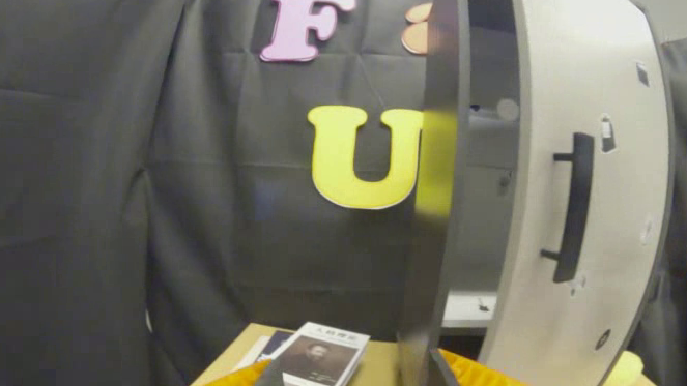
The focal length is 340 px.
the spot at pixel <278, 271> observed depth = 106.7 centimetres
closest between the spot at pixel <388, 217> and the spot at pixel <448, 289> = the spot at pixel <448, 289>
range to the spot at pixel <84, 332> = 68.7 centimetres
the spot at pixel <102, 209> distance to camera = 82.0 centimetres
